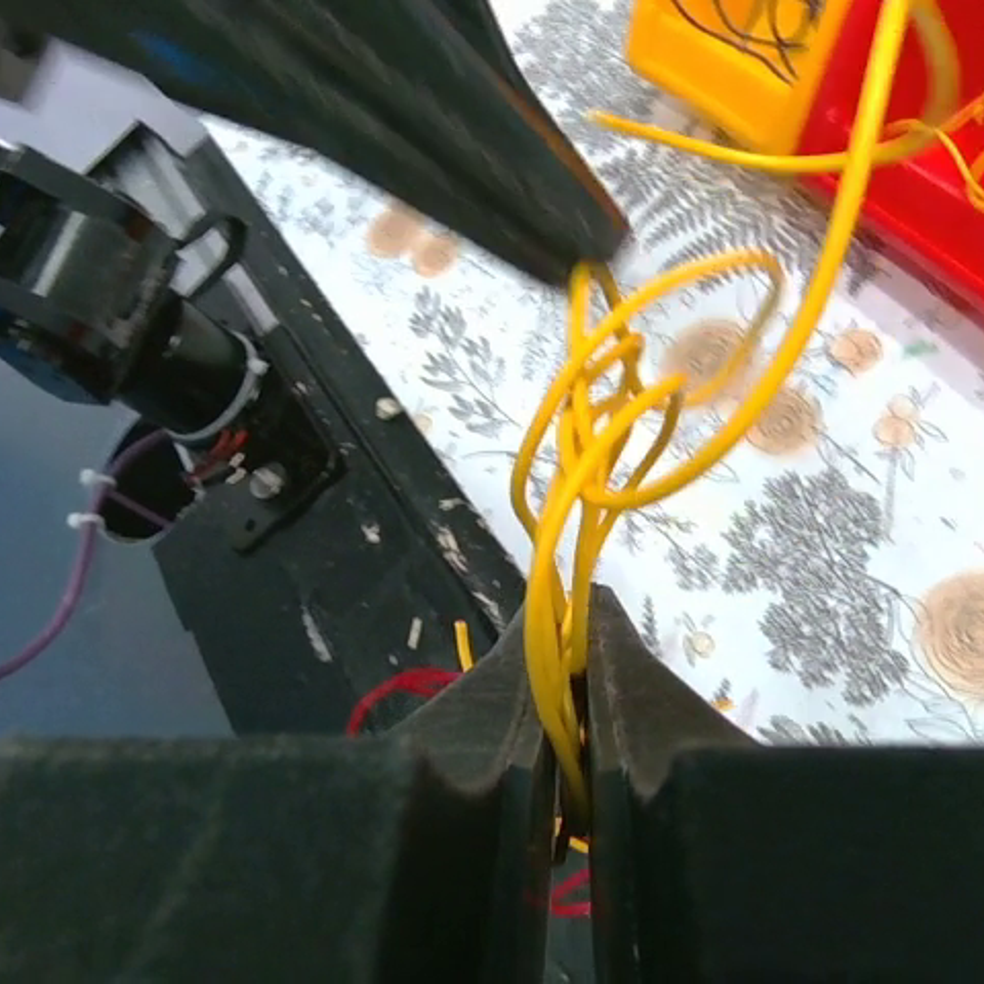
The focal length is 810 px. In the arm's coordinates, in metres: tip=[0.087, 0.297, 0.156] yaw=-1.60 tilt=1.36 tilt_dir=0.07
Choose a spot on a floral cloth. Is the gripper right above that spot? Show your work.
Floral cloth: pixel (937, 552)
Where the gripper would land: (752, 736)
Error right in the image ≈ 0.067 m
Error up in the image ≈ 0.054 m
Image right, in the arm's axes = (cos(yaw), sin(yaw)) = (cos(-1.60), sin(-1.60)) = (-0.029, -1.000)
Image up, in the arm's axes = (-sin(yaw), cos(yaw)) = (1.000, -0.029)
Move = error right × image right + error up × image up = 0.067 × (-0.029, -1.000) + 0.054 × (1.000, -0.029) = (0.052, -0.069) m
Goal = tip + move = (0.087, 0.297) + (0.052, -0.069) = (0.139, 0.228) m
Length of the move = √(0.052² + (-0.069)²) = 0.086 m
Lined up (within 0.02 m)? 0.086 ≥ 0.02, so no
